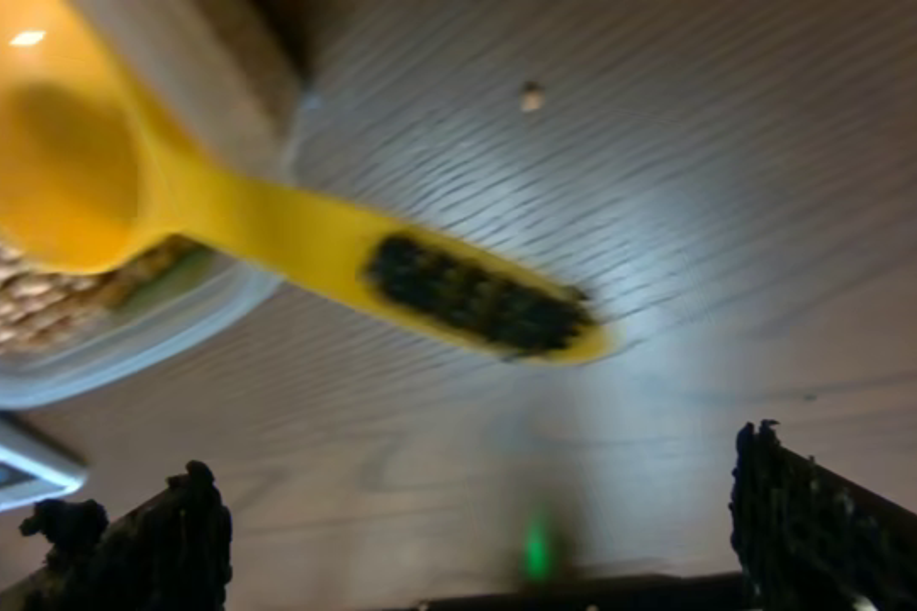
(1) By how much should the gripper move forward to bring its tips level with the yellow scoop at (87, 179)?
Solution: I'd say 2.5 inches.
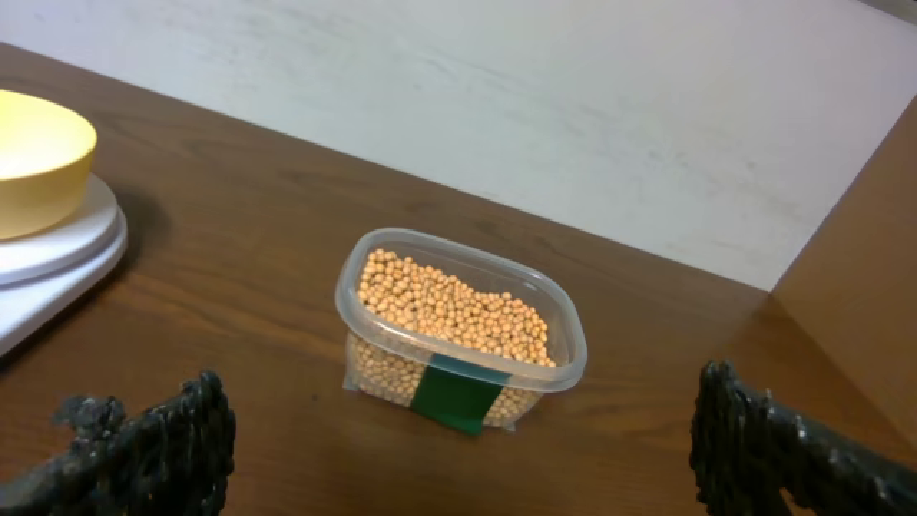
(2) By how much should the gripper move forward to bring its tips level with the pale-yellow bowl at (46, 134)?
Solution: I'd say 9.0 inches.
